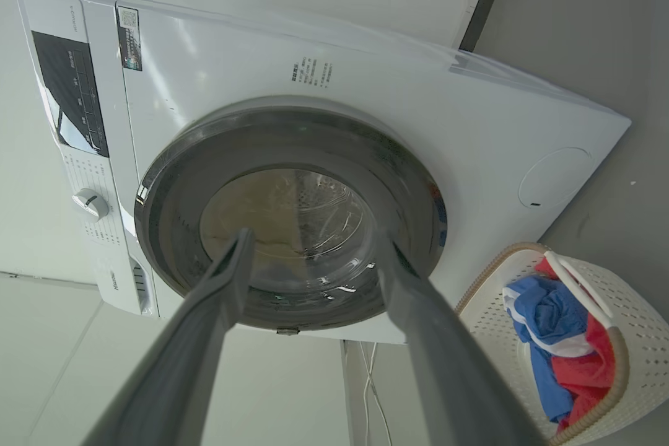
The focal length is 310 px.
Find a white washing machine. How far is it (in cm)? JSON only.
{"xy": [324, 132], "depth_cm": 35.8}
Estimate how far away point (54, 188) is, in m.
1.232
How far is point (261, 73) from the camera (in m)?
0.368
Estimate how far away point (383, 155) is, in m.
0.379
